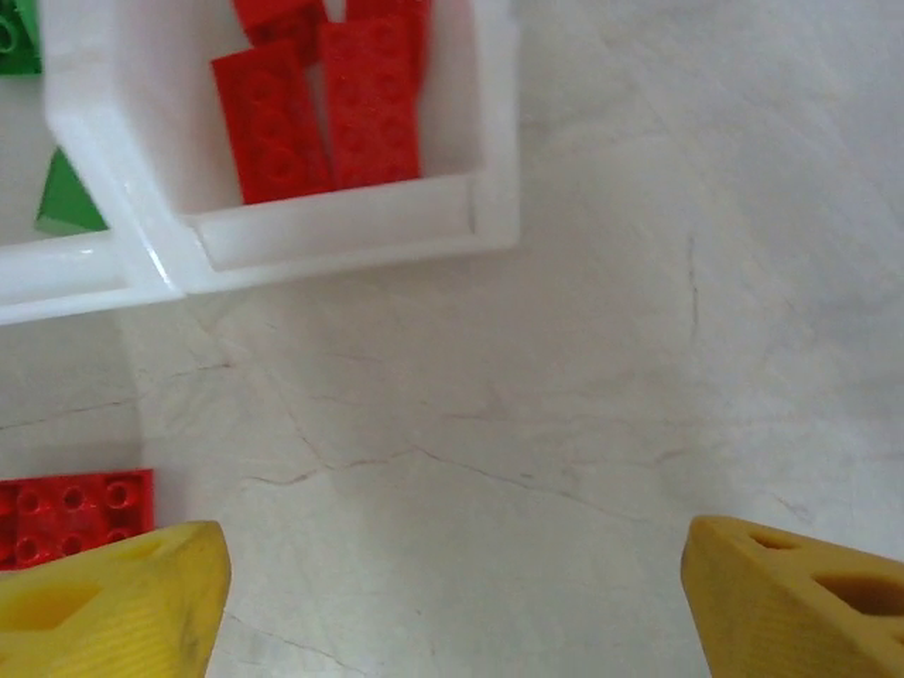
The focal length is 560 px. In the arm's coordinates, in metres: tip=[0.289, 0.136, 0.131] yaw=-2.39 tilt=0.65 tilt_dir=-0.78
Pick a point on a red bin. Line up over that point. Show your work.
Red bin: pixel (341, 233)
Spot straight below the gripper: (464, 493)
Error right in the picture ~ -0.038 m
Error up in the picture ~ 0.088 m
Picture right, in the arm's axes = (cos(yaw), sin(yaw)) = (cos(-2.39), sin(-2.39)) = (-0.731, -0.683)
Picture up, in the arm's axes = (-sin(yaw), cos(yaw)) = (0.683, -0.731)
Move = error right * picture right + error up * picture up = -0.038 * (-0.731, -0.683) + 0.088 * (0.683, -0.731) = (0.088, -0.038) m
New position = tip + move = (0.289, 0.136) + (0.088, -0.038) = (0.377, 0.098) m
Distance to move = sqrt(0.088**2 + (-0.038)**2) = 0.096 m
Already lined up (within 0.02 m)? 0.096 >= 0.02, so no
